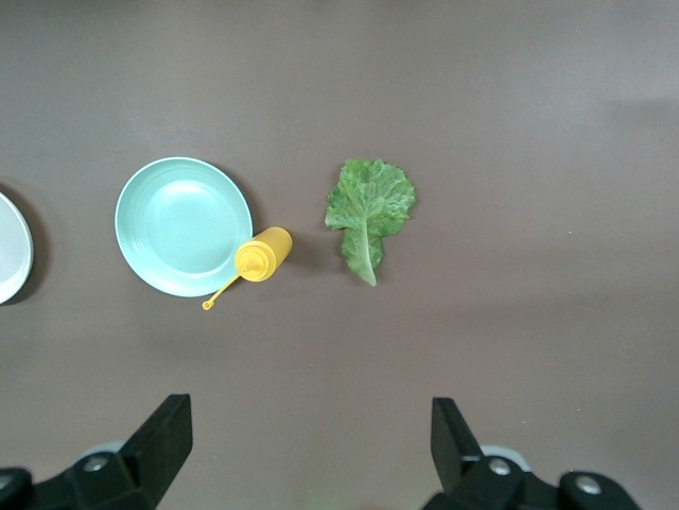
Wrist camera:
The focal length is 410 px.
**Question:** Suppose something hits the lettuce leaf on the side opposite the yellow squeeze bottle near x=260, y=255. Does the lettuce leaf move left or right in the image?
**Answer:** left

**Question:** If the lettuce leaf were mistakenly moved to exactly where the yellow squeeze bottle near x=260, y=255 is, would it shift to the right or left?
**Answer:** left

